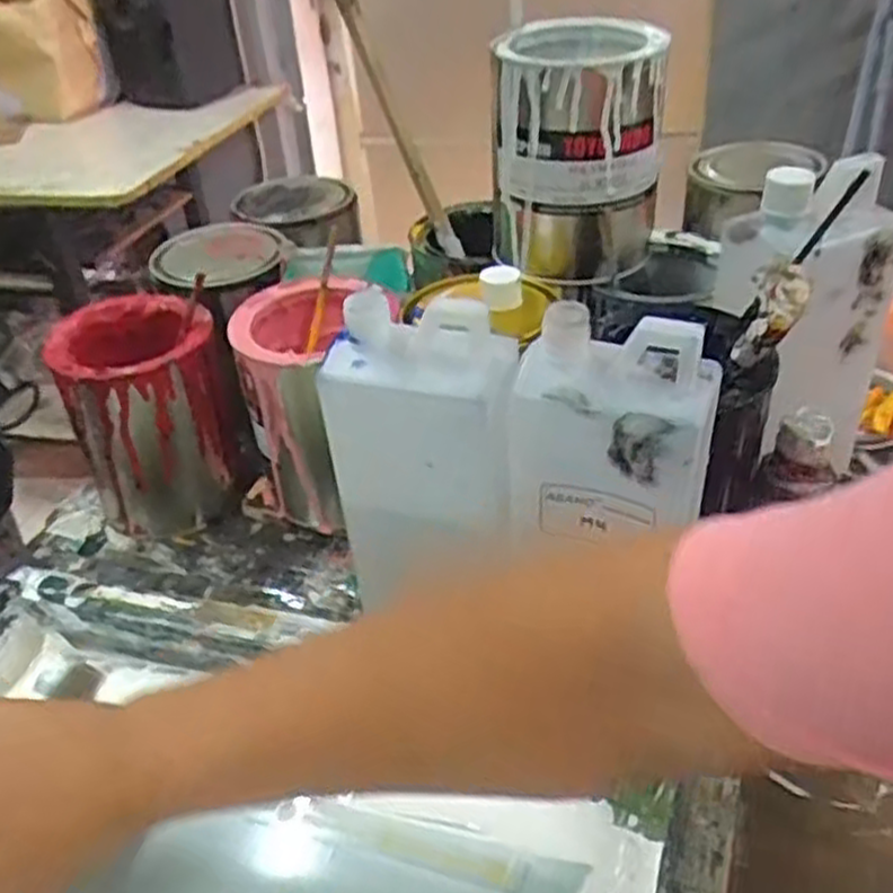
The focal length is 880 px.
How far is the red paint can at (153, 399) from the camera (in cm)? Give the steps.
Opposite edges: (119, 296), (166, 537)
Physical span ~ 17.6 cm
Apparent span = sqrt((166 - 119)**2 + (537 - 296)**2) = 246 px
Distance = focal length * physical span / apparent span = 880 * 17.6 / 246 = 63.0 cm
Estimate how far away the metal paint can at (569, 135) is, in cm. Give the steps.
Opposite edges: (580, 16), (580, 285)
Physical span ~ 17.4 cm
Apparent span = 285 - 16 = 269 px
Distance = focal length * physical span / apparent span = 880 * 17.4 / 269 = 56.9 cm
